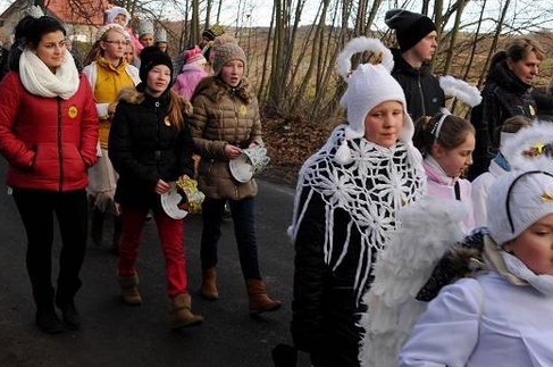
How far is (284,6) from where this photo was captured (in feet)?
56.3

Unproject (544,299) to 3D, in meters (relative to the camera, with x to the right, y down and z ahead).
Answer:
(0.81, 0.35, 2.32)

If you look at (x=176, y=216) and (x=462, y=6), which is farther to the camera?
(x=462, y=6)

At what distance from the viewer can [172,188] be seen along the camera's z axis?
18.6ft

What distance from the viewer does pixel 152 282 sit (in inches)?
255

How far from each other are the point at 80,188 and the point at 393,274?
127 inches

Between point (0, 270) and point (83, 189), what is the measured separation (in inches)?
67.8

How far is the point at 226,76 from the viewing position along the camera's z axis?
19.6 ft

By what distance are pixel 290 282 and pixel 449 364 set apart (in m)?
4.29

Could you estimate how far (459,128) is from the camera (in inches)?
155

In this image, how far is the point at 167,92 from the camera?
5.81 metres

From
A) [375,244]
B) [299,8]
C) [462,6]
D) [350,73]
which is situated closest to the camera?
[375,244]

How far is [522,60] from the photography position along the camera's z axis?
562 centimetres

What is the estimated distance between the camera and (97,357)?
496 centimetres

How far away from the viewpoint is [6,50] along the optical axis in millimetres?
10531

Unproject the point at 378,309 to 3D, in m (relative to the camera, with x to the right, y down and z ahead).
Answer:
(0.35, 0.44, 2.68)

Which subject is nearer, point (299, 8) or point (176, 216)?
point (176, 216)

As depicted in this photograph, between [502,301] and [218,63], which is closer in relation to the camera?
[502,301]

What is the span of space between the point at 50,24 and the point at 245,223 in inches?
76.9

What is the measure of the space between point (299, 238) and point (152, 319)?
259cm

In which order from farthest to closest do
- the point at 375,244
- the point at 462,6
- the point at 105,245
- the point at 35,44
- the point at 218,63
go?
the point at 462,6 > the point at 105,245 > the point at 218,63 > the point at 35,44 > the point at 375,244

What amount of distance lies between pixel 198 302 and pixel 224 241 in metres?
1.86

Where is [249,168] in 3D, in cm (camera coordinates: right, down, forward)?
(-20, -11, 583)
